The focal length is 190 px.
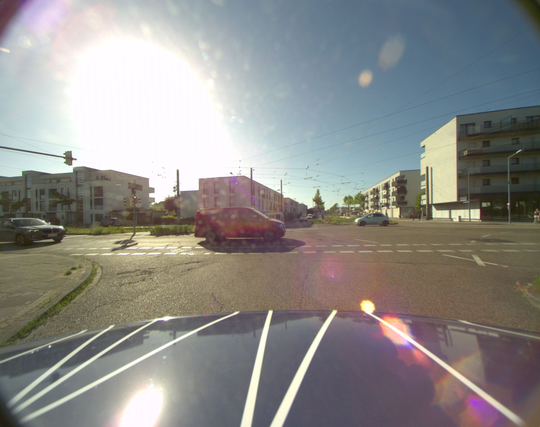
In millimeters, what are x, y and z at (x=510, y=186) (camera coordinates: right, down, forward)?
(34893, -4301, 27575)

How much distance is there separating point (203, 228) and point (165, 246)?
2193mm

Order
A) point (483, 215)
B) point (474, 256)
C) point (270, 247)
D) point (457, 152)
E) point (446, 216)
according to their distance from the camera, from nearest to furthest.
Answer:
point (474, 256) < point (270, 247) < point (483, 215) < point (457, 152) < point (446, 216)

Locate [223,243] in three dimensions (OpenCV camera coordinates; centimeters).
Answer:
(-266, 155, 1070)

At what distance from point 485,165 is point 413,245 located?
33.8 metres

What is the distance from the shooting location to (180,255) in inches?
315

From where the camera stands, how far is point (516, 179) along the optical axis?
27759mm

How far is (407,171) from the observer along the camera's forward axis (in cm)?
5227

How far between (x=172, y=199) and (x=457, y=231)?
46672 millimetres

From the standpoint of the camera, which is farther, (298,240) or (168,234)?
(168,234)

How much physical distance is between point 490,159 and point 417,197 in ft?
81.2

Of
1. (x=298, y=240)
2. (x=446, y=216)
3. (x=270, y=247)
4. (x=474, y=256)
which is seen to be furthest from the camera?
(x=446, y=216)

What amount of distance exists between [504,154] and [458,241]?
3248 centimetres

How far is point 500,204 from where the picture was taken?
53354 millimetres

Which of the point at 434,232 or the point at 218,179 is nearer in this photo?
the point at 434,232

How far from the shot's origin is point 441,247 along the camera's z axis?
783 cm

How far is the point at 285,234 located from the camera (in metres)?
13.9

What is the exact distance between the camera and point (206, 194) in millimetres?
37370

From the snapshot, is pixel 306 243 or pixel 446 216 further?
pixel 446 216

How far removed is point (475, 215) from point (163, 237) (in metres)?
41.4

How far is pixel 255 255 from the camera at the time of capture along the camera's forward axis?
758 cm

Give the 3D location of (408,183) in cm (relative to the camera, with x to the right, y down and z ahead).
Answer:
(3782, -875, 5231)

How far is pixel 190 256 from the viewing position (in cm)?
787
